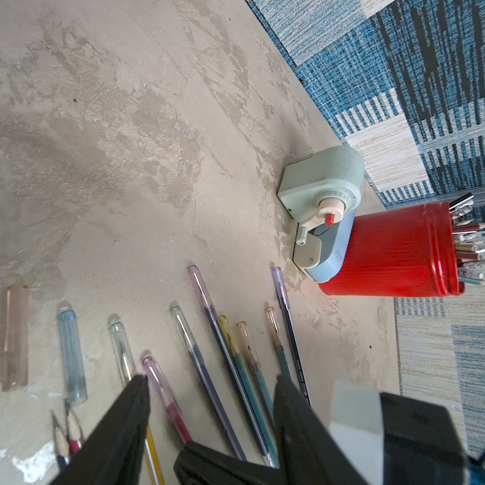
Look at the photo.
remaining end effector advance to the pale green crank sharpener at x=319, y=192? ~0.223 m.
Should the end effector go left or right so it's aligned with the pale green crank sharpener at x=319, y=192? Right.
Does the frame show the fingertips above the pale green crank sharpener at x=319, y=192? No.
